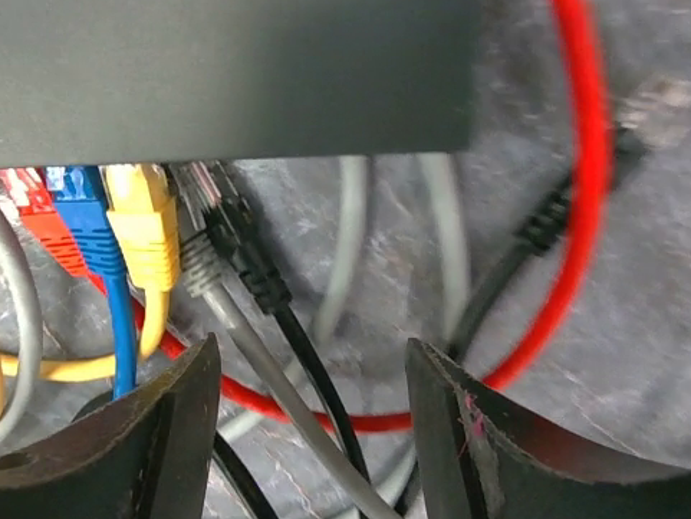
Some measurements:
Depth to the surface at 446,217, please. Answer in centimeters.
14.0
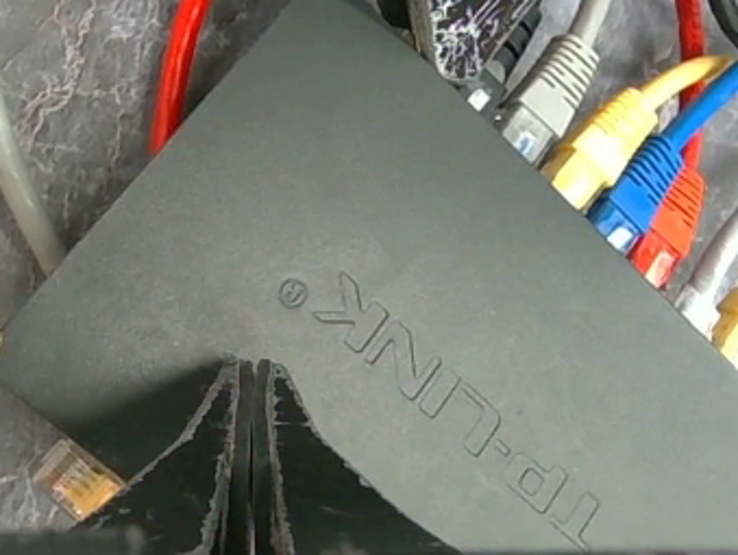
Depth to the surface at 347,351, please. Answer in centimeters.
16.0
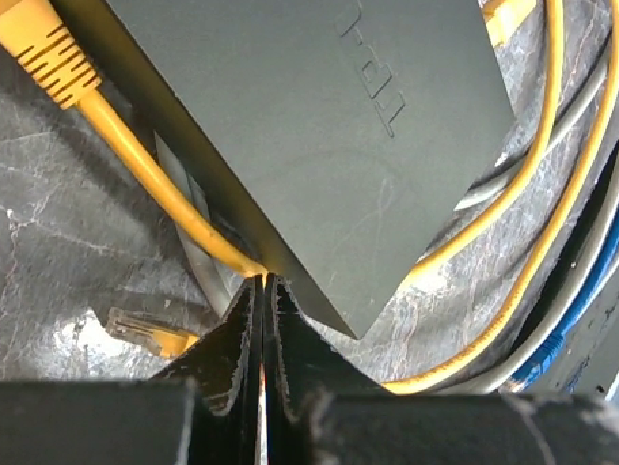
Depth to the surface at 22,320, please. Answer in centimeters.
13.8
